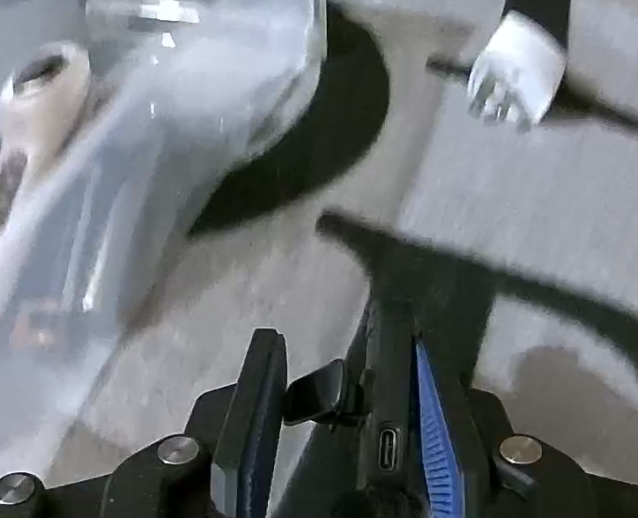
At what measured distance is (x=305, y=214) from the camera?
210mm

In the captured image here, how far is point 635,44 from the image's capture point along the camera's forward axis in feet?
0.846

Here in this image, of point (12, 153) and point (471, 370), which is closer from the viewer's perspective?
point (471, 370)

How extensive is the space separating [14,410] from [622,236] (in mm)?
220

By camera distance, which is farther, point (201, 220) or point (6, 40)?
point (6, 40)

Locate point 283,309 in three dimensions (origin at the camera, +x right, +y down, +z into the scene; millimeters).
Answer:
(-12, 17, 185)

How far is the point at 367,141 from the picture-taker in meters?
0.230

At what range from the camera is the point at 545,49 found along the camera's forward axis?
0.215m

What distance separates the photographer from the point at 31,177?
7.83 inches

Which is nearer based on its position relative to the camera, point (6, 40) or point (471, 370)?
point (471, 370)

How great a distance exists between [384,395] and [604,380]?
0.094m

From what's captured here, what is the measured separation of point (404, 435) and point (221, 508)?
4.4 centimetres

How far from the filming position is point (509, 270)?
18.7cm

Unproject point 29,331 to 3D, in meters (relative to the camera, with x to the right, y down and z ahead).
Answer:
(-0.079, 0.021, 0.132)

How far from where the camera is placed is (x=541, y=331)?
172 millimetres

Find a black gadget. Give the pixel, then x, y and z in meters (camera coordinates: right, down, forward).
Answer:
(377, 411), at (0.012, 0.031, 0.108)

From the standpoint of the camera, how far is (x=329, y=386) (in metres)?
0.120

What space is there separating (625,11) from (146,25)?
29.2 centimetres
